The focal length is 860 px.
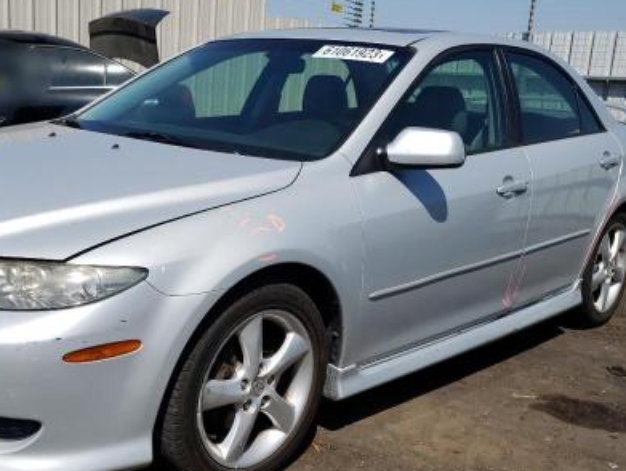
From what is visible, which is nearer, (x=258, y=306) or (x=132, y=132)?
(x=258, y=306)

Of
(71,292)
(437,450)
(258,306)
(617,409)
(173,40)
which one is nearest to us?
(71,292)

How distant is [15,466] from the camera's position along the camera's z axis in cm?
242

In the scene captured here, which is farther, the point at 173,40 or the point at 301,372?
the point at 173,40

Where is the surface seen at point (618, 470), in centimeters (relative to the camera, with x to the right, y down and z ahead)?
(124, 96, 357)

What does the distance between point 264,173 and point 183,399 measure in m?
0.87

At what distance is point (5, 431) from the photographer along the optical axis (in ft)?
8.05

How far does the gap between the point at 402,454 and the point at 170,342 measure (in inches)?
52.6

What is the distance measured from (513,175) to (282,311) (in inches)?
61.4

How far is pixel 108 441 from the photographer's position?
252 cm

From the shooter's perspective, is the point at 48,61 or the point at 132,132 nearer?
the point at 132,132

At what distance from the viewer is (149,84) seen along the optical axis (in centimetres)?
422

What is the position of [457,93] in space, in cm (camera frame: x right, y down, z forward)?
(64, -64, 400)

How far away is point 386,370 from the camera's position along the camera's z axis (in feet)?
11.6

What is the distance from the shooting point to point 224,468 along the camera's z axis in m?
2.90

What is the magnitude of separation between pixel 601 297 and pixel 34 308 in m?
3.94

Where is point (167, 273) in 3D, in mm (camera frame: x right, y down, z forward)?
(-437, 112, 2550)

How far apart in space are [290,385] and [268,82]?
60.4 inches

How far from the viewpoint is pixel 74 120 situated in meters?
4.01

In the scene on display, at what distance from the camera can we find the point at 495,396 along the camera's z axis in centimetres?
422

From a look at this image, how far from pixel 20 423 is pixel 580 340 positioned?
12.3 feet

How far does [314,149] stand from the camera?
3.33m

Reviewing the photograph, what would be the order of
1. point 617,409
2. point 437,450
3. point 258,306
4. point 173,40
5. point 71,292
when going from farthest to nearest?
point 173,40 > point 617,409 > point 437,450 > point 258,306 > point 71,292
